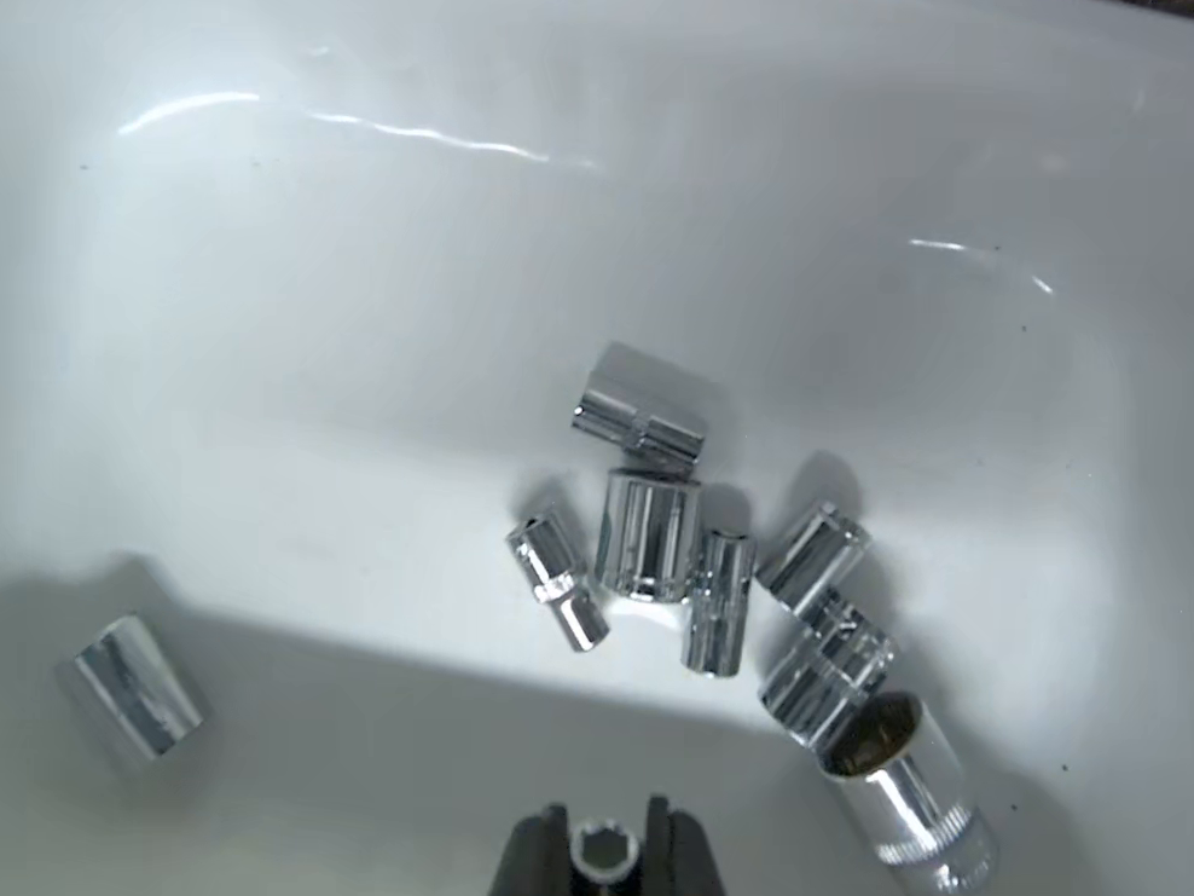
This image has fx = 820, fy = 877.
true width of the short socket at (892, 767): 2cm
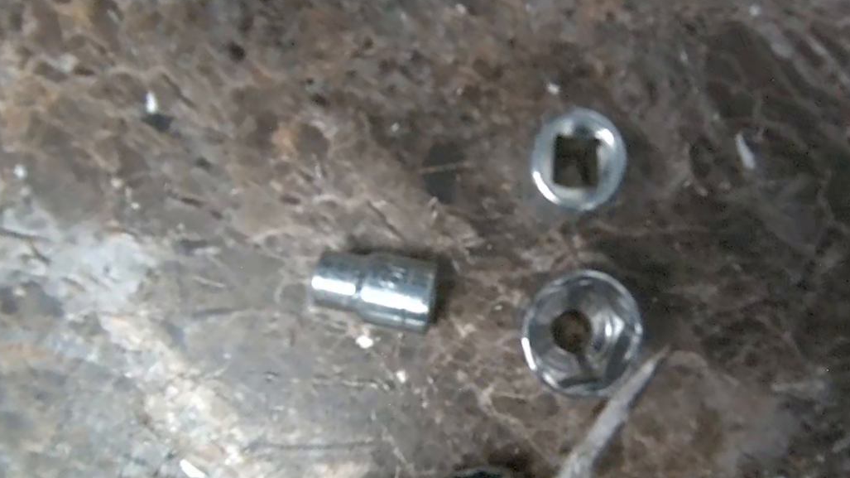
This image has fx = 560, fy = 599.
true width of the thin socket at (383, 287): 1cm
